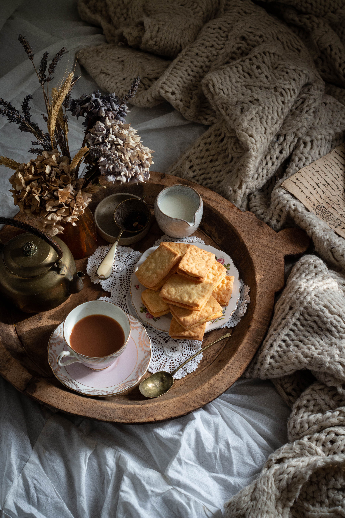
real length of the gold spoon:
0.143 m
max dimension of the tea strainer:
0.145 m
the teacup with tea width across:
0.085 m
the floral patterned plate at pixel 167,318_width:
0.154 m
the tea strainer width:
0.046 m
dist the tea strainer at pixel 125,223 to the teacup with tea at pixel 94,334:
0.196 m
